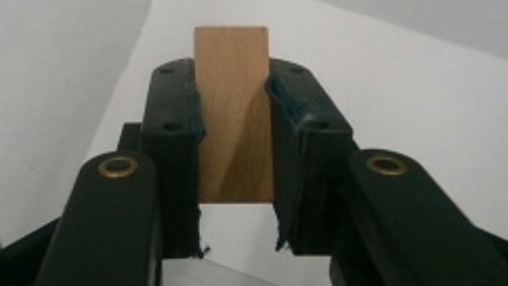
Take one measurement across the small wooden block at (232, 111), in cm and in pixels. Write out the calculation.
Actual span ≈ 3.9 cm
Opposite edges: (230, 25), (236, 201)
Apparent span = sqrt((236 - 230)^2 + (201 - 25)^2) = 176 px
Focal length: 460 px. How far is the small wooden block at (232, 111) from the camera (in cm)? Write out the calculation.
Depth = focal length * actual span / apparent span = 460 * 3.9 / 176 = 10.2 cm
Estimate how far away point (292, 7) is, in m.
0.177
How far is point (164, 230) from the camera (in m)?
0.085
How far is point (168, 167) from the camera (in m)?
0.082
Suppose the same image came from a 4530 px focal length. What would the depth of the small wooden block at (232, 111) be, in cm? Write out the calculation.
Depth = focal length * actual span / apparent span = 4530 * 3.9 / 176 = 100.4 cm
